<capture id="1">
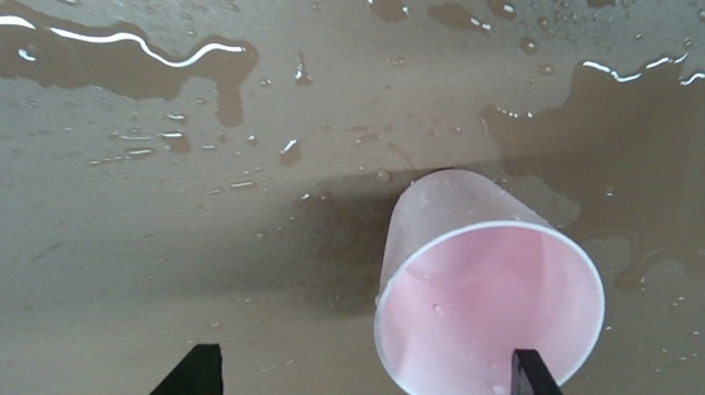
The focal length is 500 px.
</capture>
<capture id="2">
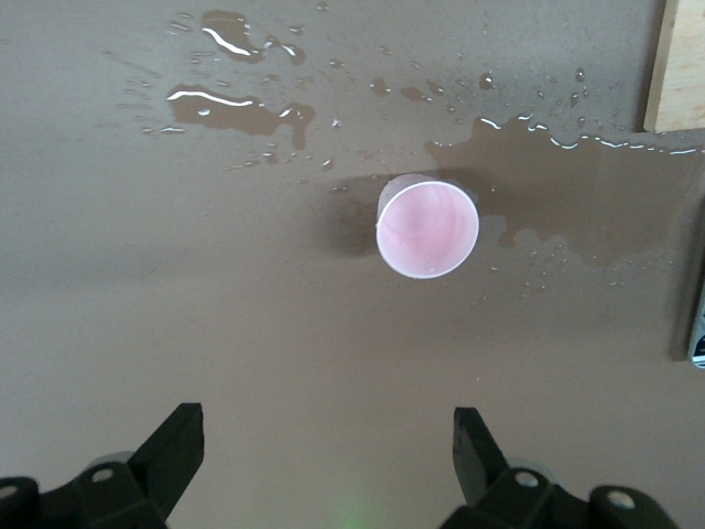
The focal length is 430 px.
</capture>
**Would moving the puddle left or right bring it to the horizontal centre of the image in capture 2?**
Left.

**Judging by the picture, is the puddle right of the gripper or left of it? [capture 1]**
Left.

